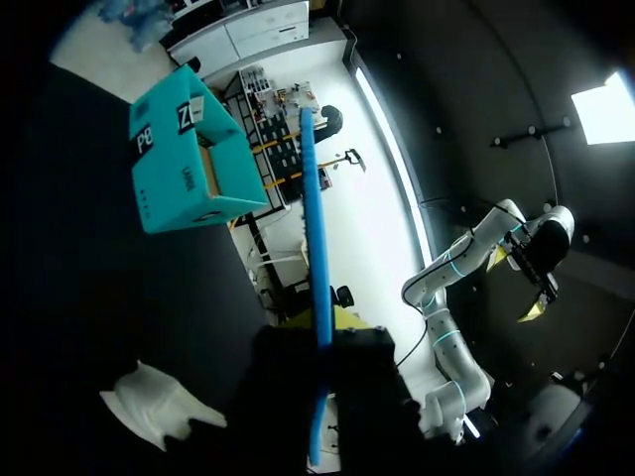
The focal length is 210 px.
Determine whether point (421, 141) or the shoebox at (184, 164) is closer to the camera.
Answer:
The shoebox at (184, 164).
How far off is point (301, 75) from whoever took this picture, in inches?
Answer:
114.9 in.
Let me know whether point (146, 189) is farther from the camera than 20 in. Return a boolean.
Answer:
False
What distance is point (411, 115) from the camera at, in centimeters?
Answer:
281.1 cm.
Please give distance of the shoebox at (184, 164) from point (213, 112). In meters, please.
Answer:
0.303 m.
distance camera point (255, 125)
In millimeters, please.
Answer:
2492 mm.
